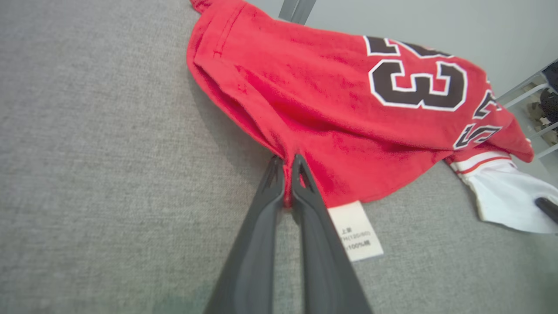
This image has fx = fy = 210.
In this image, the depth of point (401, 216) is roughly 6 inches.
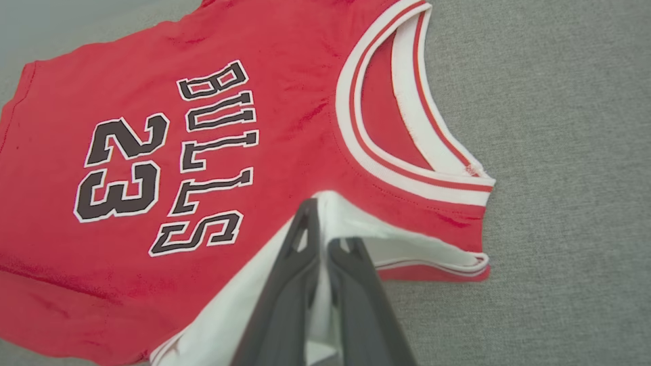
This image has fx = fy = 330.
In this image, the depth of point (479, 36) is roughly 9 inches.
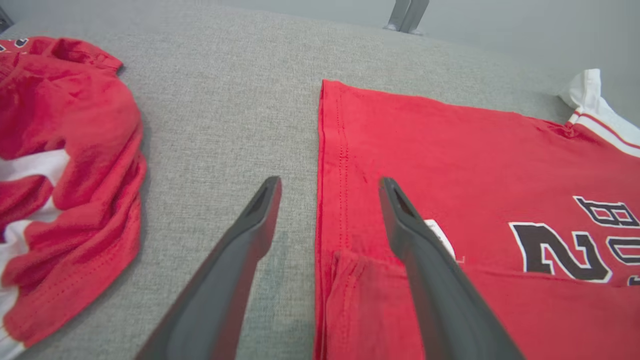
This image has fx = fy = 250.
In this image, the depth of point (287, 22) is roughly 11 inches.
